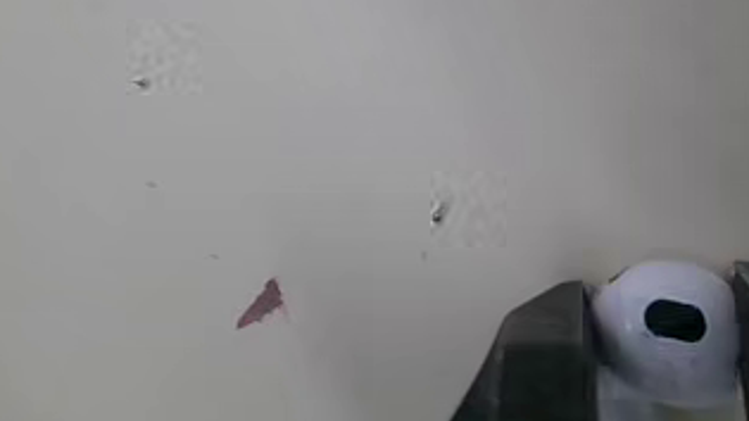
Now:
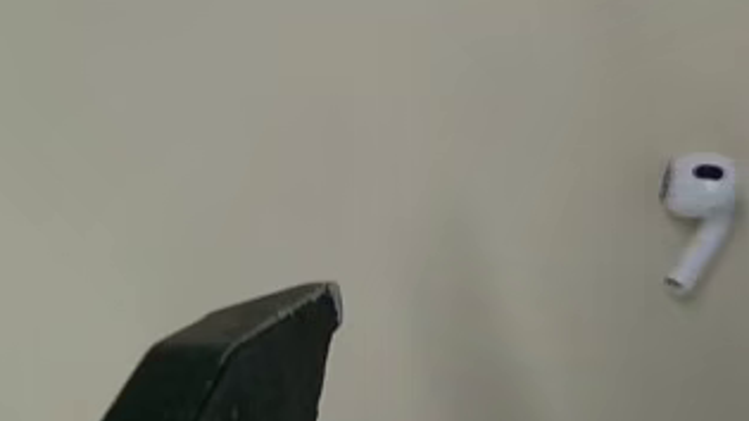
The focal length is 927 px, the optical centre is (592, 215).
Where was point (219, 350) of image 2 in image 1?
on the gripper
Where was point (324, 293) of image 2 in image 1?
on the gripper
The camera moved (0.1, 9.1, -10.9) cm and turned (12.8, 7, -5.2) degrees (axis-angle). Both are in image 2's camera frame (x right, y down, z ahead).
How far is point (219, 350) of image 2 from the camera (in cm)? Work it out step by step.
In image 1: it moves with the camera, so can't triangulate
Depth ≈ 7.3 cm
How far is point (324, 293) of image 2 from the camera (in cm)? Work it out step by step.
In image 1: it moves with the camera, so can't triangulate
Depth ≈ 9.7 cm
